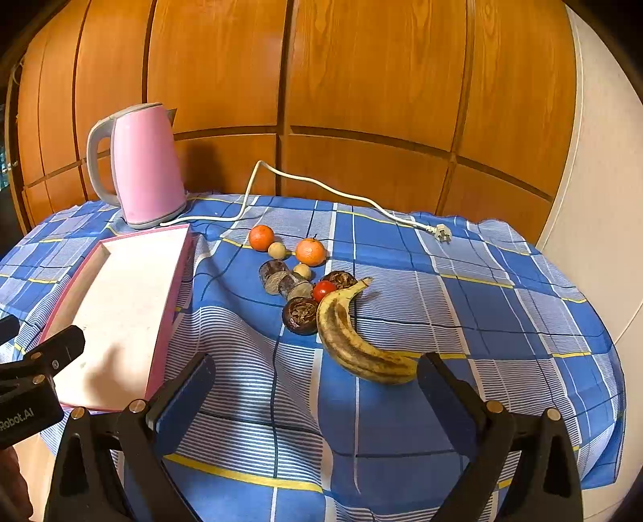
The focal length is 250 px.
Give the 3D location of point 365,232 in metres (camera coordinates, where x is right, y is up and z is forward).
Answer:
(0.087, 0.084, 0.424)

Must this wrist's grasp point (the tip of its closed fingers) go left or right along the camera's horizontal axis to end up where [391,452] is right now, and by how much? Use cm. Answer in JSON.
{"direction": "right", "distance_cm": 5.7}

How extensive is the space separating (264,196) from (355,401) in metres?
0.46

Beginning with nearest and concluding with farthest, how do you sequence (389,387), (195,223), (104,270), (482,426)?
(482,426), (389,387), (104,270), (195,223)

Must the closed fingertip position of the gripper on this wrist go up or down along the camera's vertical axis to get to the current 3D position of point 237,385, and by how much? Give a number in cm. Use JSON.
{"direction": "down", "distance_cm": 4.4}

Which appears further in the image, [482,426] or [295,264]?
[295,264]

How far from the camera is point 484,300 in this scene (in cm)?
31.2

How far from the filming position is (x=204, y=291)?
24.4 cm

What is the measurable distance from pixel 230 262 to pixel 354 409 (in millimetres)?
243

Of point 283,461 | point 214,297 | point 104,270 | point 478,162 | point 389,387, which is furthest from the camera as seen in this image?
point 478,162

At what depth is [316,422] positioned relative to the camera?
17.0 cm

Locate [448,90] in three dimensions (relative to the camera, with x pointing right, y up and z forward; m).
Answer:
(0.274, 0.396, 0.344)

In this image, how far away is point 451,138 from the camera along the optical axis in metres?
0.41

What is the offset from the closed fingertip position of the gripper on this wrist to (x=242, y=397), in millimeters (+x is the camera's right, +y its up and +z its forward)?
(-56, -51, 36)

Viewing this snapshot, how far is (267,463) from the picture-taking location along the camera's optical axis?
0.452 feet

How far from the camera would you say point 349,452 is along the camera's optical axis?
152mm

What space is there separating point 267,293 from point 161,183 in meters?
0.31

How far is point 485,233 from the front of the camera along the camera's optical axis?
1.620ft

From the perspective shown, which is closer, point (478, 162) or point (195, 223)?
point (195, 223)

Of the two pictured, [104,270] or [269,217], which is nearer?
[104,270]

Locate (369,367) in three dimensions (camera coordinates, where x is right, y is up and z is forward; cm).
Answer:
(4.5, -7.4, 19.6)

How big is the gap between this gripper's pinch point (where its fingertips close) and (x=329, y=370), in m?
0.10

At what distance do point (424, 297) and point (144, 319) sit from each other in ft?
1.14

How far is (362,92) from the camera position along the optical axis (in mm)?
383

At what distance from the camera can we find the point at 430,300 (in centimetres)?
30.3

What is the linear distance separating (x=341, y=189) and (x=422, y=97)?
0.28 metres

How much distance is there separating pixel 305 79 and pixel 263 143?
0.559 ft
